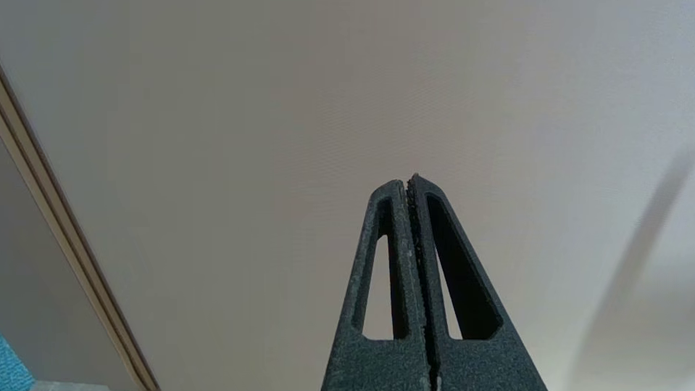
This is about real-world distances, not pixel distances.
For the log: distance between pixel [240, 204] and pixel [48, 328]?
approximately 48.8cm
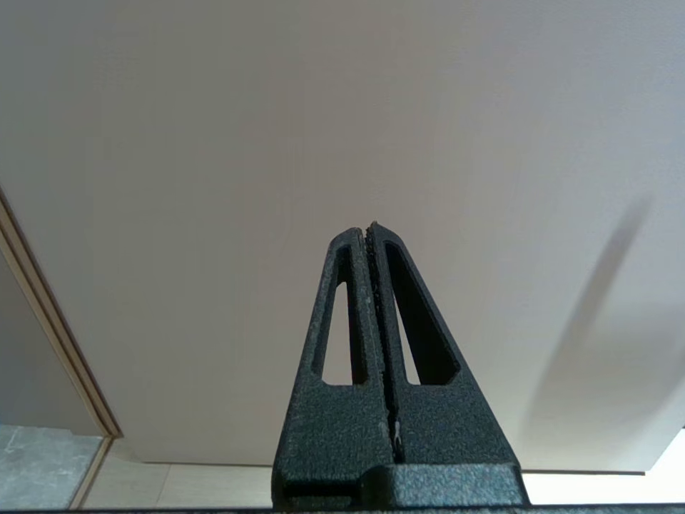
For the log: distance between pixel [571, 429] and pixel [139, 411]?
approximately 71.0cm
